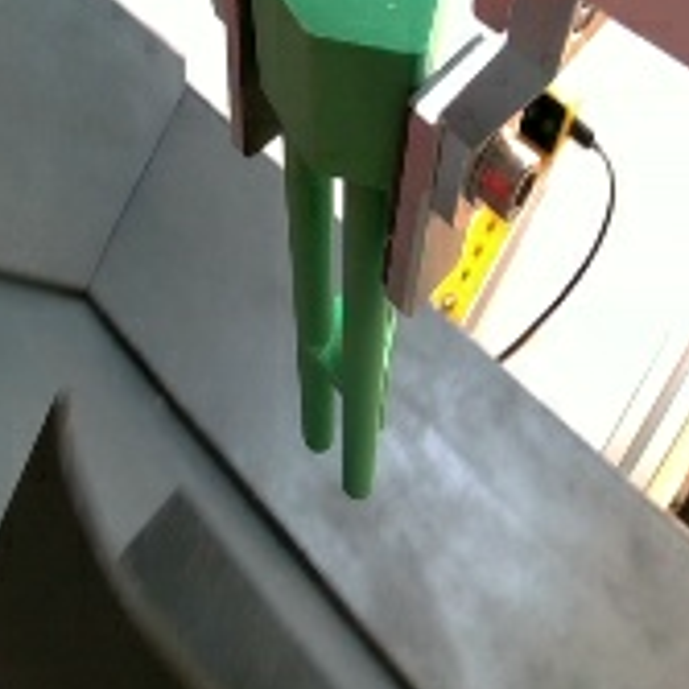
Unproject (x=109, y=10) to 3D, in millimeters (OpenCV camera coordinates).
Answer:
(-202, -215, 534)

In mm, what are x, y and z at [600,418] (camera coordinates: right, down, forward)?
(219, 48, 573)

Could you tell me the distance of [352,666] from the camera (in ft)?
1.223

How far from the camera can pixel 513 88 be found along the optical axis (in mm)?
104

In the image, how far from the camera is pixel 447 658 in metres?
0.393

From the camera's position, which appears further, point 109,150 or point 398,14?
point 109,150

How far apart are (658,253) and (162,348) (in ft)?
1.366

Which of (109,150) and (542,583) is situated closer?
(542,583)

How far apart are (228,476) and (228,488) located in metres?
0.012

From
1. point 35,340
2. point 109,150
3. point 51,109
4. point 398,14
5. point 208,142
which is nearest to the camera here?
point 398,14

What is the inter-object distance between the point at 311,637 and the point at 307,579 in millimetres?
49

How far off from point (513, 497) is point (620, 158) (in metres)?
0.273

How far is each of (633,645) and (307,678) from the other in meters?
0.244

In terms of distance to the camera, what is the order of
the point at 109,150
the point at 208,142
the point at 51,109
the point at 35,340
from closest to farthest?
the point at 35,340 → the point at 51,109 → the point at 109,150 → the point at 208,142

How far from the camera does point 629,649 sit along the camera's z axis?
413 millimetres

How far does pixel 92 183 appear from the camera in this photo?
50.3 centimetres

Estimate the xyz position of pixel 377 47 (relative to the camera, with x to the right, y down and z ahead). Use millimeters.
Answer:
(6, -42, 121)

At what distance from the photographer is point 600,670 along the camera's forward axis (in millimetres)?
404

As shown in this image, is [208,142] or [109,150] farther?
[208,142]

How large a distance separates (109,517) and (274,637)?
0.102 meters

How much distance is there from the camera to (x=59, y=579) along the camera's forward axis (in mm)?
199

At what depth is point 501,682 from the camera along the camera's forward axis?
1.282 ft

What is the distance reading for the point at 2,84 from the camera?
0.427 meters
